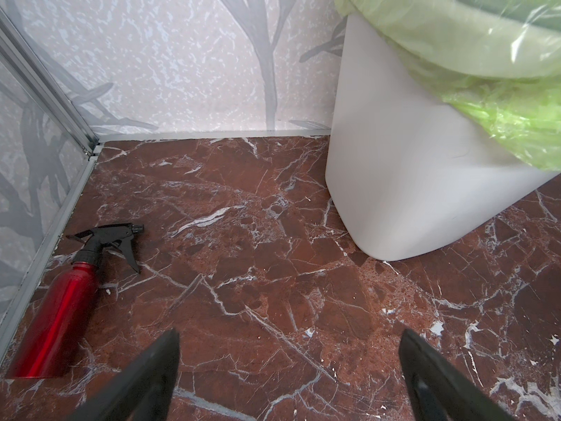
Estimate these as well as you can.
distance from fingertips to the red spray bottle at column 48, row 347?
Around 321 millimetres.
